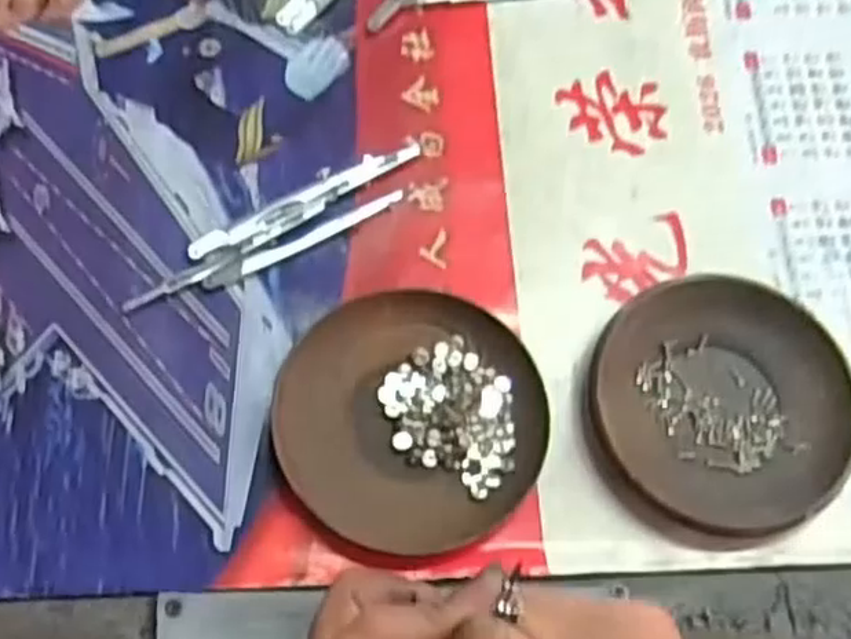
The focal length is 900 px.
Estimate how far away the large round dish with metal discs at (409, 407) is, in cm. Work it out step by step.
Edge pixels: (269, 423), (550, 423)
Physical span ≈ 12.3 cm
Span in pixels = 550 - 269 = 281 px
Distance = focal length · physical span / span in pixels = 900 · 12.3 / 281 = 39.4 cm
